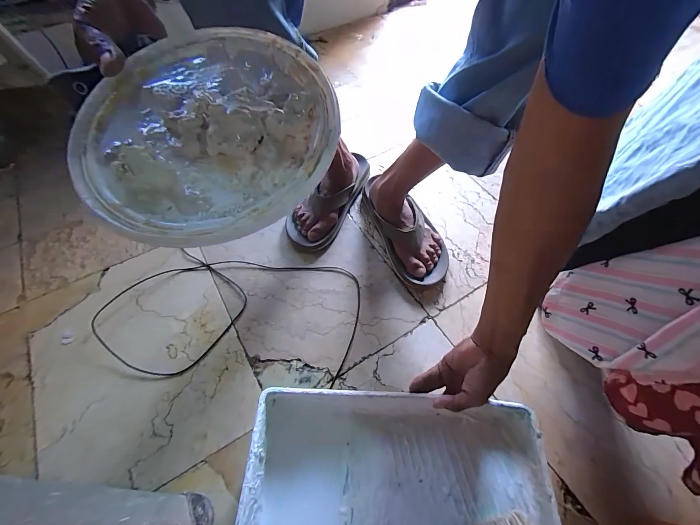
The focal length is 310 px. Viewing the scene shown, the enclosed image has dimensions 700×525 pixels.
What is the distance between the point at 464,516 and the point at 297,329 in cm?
33.8

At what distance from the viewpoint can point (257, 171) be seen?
20.2cm

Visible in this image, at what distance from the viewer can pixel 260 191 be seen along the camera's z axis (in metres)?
0.198

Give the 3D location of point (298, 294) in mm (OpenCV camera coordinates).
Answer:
(-95, 59, 568)

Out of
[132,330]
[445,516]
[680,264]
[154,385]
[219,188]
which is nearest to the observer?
[219,188]

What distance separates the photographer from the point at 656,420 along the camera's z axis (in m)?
0.364

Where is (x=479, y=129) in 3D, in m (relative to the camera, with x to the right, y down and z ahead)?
(0.149, -0.153, 0.353)

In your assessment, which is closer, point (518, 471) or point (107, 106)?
point (107, 106)

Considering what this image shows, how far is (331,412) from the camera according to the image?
0.432 metres

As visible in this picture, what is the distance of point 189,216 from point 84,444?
468 millimetres

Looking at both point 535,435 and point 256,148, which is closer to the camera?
point 256,148

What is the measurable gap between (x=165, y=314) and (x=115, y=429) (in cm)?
17.9

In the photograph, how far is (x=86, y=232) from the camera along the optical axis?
0.659 metres

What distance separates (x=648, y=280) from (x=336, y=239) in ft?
1.504

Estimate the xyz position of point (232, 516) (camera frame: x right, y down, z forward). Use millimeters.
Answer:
(-154, 334, 406)

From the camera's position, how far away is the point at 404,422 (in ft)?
1.357

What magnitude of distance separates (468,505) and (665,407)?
253mm

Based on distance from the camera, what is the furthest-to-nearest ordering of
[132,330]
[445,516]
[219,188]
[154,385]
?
[132,330] → [154,385] → [445,516] → [219,188]

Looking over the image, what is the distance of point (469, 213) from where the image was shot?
2.206 feet

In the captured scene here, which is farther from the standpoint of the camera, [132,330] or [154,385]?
[132,330]

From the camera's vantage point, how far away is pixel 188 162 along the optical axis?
206 mm

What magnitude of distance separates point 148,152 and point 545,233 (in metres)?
0.300

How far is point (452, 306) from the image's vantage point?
0.559 meters
